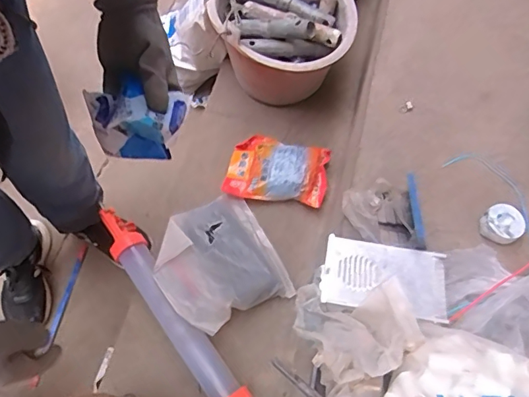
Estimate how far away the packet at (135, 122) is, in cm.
52.7
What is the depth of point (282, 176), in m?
0.955
